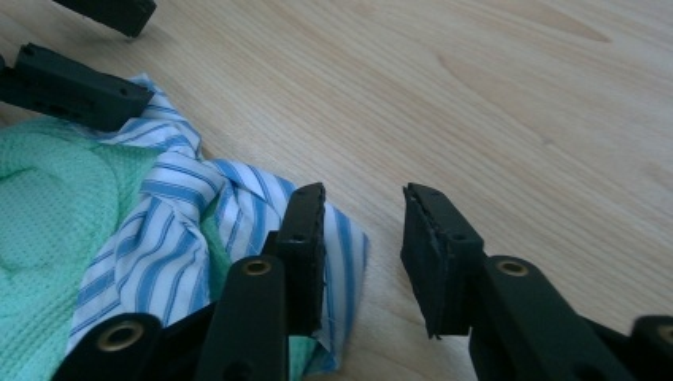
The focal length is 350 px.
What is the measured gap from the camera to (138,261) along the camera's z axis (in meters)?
0.107

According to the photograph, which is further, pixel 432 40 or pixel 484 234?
pixel 432 40

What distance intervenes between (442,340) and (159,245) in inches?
3.76

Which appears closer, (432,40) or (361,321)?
(361,321)

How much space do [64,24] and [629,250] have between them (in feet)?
0.888

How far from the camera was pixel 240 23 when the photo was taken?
17.0 centimetres

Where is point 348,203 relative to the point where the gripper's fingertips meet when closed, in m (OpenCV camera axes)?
(-0.004, -0.001, 0.017)

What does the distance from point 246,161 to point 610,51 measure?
0.535ft

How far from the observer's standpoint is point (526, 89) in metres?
0.144

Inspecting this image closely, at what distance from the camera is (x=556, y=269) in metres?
0.116

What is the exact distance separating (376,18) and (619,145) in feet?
0.380

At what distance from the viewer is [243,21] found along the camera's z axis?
6.71 inches

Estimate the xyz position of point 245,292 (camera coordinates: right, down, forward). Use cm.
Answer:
(-1.6, 1.8, 6.1)

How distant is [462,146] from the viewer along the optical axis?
13.6cm

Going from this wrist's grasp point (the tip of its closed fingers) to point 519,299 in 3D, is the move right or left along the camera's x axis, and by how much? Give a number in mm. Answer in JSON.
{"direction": "right", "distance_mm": 23}

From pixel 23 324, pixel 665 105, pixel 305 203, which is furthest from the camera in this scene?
pixel 665 105

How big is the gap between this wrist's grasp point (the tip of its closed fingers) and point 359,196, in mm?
19

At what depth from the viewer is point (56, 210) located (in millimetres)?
126

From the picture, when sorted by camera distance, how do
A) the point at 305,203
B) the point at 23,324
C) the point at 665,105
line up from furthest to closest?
the point at 665,105 → the point at 23,324 → the point at 305,203

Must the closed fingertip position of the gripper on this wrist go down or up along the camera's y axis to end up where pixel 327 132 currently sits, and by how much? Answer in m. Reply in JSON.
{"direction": "up", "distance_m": 0.030}

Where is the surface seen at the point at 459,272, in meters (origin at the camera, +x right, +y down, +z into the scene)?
(0.026, 0.017, 0.072)

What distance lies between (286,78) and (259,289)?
115mm

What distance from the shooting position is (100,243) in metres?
0.119

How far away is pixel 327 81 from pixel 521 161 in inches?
3.38

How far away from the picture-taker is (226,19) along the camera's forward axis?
17.2 centimetres

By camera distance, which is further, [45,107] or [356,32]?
[356,32]

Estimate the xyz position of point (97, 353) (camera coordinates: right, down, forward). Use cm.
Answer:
(-3.6, 2.4, 5.1)
